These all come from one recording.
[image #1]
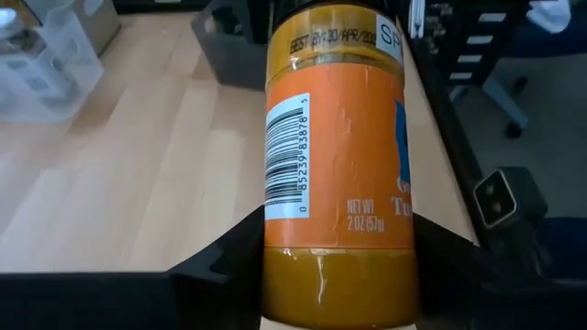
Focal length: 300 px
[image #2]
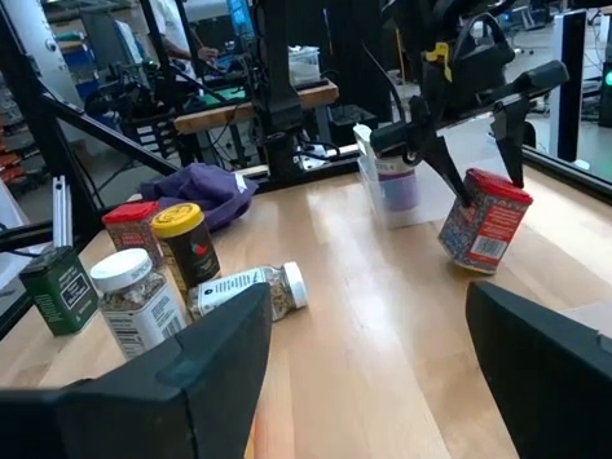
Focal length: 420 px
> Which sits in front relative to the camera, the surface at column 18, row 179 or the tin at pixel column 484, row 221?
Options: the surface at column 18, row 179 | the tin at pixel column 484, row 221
the tin at pixel column 484, row 221
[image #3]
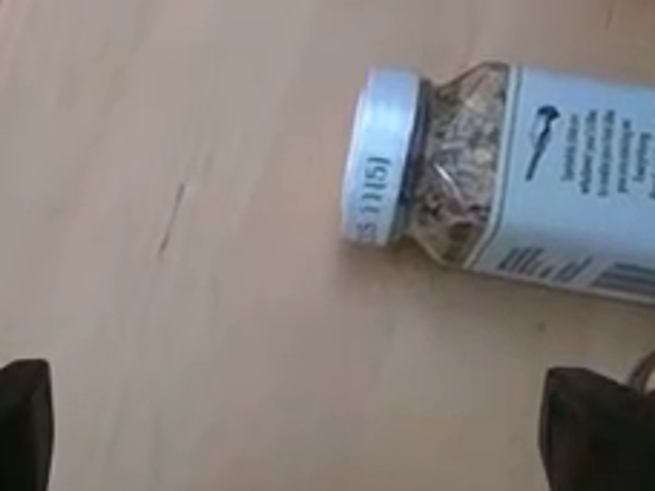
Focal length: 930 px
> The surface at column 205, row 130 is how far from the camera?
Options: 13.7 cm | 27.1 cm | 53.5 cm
27.1 cm
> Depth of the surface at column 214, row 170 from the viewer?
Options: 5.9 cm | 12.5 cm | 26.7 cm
26.7 cm
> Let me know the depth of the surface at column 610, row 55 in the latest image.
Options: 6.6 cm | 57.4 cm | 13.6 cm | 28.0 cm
28.0 cm
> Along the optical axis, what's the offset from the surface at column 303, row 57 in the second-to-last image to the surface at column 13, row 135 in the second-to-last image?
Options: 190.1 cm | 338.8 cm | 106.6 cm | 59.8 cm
190.1 cm
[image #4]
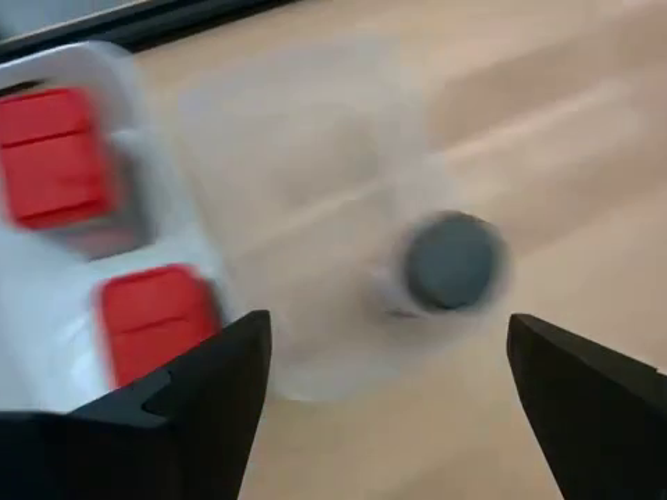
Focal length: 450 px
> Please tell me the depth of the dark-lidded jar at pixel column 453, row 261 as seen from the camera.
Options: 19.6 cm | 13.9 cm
19.6 cm
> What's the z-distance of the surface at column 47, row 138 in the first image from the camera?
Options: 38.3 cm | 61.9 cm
38.3 cm
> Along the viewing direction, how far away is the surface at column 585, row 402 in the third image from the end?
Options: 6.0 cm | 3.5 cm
6.0 cm
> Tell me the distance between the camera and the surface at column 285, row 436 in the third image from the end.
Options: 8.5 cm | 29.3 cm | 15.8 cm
29.3 cm
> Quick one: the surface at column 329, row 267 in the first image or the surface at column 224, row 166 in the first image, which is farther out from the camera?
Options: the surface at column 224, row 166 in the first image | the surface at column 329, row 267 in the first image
the surface at column 224, row 166 in the first image
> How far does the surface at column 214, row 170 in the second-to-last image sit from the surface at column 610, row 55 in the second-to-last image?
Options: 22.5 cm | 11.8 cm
11.8 cm
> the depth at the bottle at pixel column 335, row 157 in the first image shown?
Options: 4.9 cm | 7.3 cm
7.3 cm
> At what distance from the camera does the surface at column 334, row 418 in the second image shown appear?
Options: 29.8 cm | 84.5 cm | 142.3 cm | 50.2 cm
29.8 cm
